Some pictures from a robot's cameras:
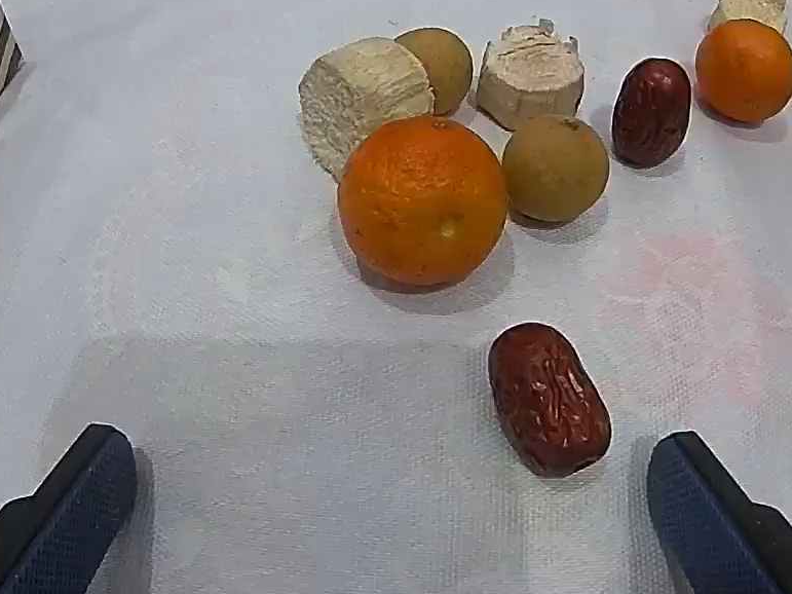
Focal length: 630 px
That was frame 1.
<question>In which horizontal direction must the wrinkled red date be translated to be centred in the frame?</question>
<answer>left</answer>
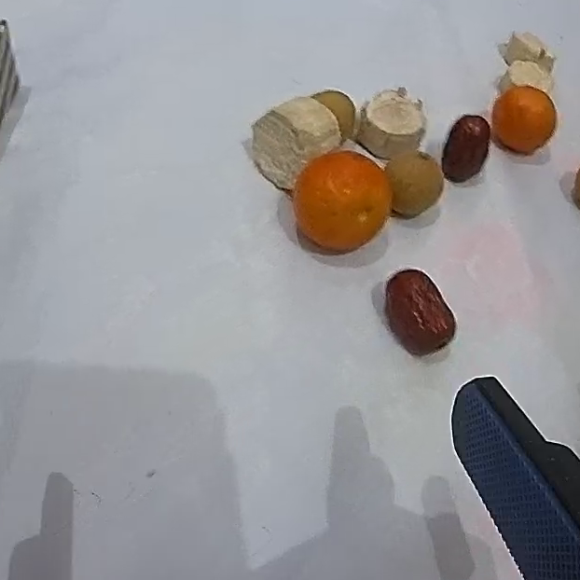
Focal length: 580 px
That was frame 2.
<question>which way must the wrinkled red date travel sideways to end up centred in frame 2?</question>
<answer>left</answer>
